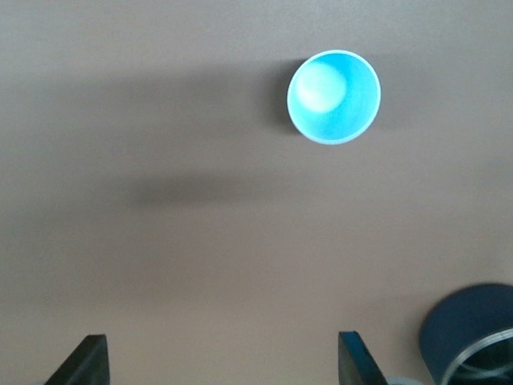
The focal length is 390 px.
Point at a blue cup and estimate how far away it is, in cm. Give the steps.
Location: (334, 89)
Edge pixels: (287, 97), (379, 97)
Size in pixels = 379 - 287 = 92 px
Actual size ~ 8.6 cm
Distance from the camera = focal length * actual size / size in pixels = 390 * 8.6 / 92 = 36.5 cm
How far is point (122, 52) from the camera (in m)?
0.389
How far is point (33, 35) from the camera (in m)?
0.386
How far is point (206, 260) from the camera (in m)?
0.475
